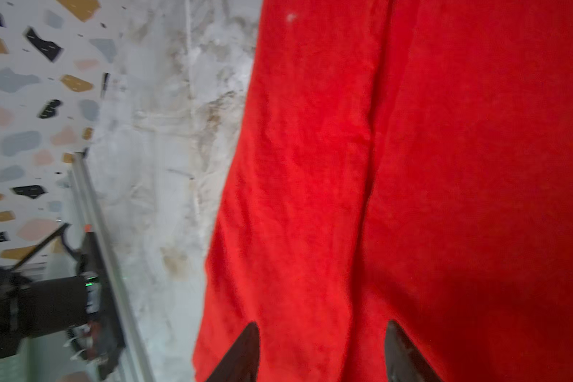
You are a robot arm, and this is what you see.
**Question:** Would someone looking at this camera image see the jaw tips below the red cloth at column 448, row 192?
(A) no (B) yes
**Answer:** B

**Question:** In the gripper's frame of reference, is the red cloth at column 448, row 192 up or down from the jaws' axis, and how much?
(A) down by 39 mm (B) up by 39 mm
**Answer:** B

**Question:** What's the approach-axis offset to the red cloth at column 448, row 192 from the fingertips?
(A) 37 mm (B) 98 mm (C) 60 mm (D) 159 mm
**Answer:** A

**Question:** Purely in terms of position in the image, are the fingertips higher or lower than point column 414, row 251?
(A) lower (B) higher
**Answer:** A

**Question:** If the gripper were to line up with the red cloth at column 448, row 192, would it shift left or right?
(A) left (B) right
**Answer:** B

